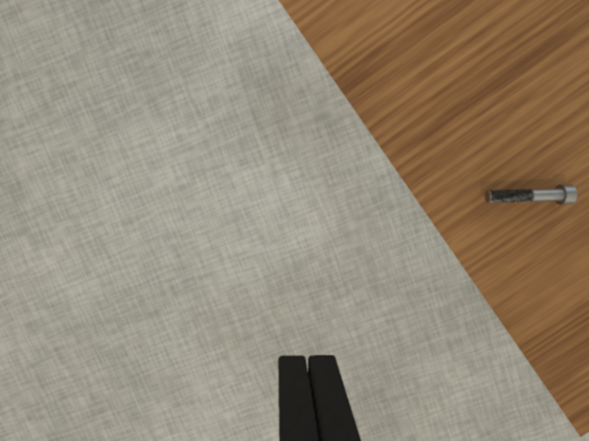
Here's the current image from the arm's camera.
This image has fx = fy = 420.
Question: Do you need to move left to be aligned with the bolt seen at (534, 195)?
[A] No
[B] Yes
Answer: A

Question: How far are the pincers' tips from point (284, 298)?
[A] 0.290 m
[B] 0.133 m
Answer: B

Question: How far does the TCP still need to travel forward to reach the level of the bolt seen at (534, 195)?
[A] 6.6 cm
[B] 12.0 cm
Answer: B

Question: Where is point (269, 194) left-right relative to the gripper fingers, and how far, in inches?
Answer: left: 0.6 in

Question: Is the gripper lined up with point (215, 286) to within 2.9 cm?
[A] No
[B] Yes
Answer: A

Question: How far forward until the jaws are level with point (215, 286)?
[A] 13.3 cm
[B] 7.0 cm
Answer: A

